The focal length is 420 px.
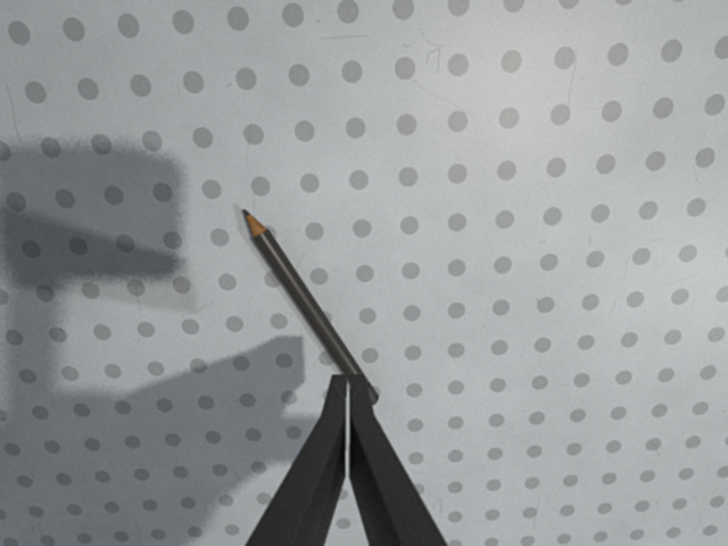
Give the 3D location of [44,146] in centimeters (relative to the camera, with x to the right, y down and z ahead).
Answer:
(-11.8, -4.7, 15.6)

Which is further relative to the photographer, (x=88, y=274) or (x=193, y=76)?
(x=88, y=274)

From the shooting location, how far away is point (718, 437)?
0.20 metres

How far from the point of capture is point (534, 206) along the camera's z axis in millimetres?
165

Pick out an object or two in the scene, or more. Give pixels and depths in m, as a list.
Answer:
- pen [305,300]: 0.168 m

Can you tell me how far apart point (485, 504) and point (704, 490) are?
10.9 centimetres

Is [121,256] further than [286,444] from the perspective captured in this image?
No

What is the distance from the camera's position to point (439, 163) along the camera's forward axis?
0.16 metres

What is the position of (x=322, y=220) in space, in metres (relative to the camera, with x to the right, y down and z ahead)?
(-0.016, -0.021, 0.166)

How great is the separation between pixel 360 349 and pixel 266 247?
0.06m

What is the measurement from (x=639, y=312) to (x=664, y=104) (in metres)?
0.08

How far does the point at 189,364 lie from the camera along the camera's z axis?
0.605ft

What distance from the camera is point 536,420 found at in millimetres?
196

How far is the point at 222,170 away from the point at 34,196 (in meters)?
0.07

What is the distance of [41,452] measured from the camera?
19.8 centimetres

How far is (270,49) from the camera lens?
147 millimetres

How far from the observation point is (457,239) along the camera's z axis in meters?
0.17
